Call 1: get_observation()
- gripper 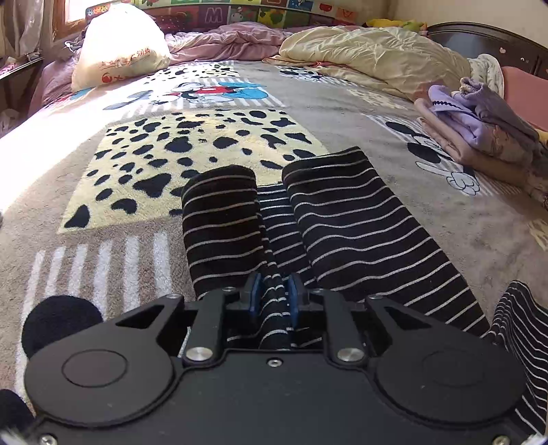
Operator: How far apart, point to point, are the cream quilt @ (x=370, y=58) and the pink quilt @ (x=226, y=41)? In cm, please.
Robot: Straight line: 61.7cm.
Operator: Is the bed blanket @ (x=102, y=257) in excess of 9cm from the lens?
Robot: Yes.
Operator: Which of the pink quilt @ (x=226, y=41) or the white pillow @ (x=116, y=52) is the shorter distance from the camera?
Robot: The white pillow.
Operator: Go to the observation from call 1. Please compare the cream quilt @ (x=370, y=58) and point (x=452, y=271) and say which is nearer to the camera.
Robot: point (x=452, y=271)
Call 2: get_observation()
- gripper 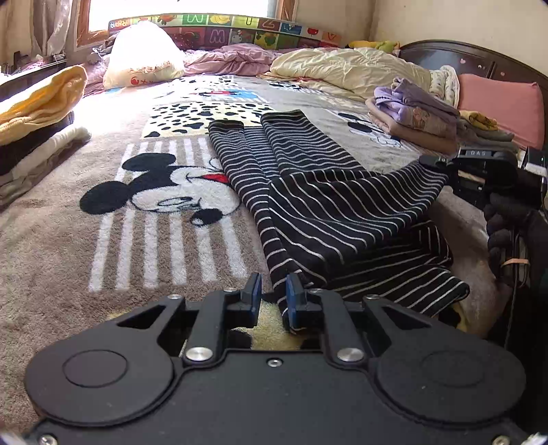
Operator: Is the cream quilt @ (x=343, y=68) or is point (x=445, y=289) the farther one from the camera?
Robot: It would be the cream quilt @ (x=343, y=68).
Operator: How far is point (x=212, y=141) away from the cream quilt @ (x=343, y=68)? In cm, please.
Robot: About 92.4cm, straight-line.
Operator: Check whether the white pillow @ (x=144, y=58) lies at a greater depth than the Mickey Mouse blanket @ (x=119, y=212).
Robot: Yes.
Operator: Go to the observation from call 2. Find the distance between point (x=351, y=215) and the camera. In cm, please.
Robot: Looks like 23.7cm.
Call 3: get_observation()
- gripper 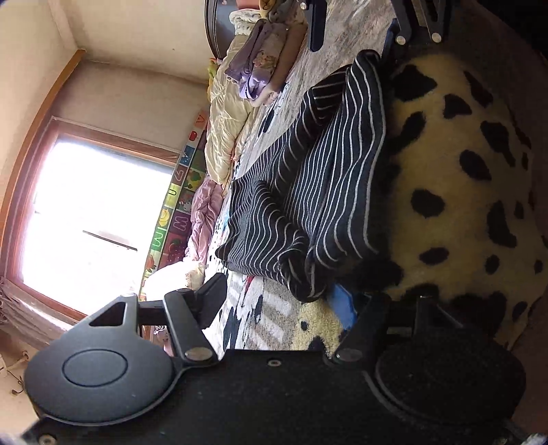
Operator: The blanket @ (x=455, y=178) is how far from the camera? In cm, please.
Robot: Roughly 8.9cm.
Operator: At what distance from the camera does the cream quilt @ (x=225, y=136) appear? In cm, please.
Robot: About 118.3cm from the camera.
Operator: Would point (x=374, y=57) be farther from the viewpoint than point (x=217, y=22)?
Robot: No.
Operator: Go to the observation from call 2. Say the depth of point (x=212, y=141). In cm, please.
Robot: Somewhere near 36.0cm.
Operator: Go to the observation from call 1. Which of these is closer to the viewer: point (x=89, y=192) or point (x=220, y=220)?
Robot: Point (x=220, y=220) is the nearer one.
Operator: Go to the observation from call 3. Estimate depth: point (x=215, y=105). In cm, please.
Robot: Maybe 120.7cm.
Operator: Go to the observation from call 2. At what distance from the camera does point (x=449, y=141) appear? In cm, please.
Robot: Maybe 58.2cm.
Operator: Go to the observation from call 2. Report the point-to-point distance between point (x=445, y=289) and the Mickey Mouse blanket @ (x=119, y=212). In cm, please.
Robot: My estimate is 32.0cm.
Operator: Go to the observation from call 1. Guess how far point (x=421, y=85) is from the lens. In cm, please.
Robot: 65.3cm or so.
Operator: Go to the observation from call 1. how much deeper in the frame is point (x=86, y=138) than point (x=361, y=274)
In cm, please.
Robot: The gap is 16.8cm.
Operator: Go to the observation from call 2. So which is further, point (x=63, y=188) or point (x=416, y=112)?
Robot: Point (x=416, y=112) is the more distant one.
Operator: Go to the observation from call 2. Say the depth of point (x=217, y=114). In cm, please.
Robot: About 50.0cm from the camera.
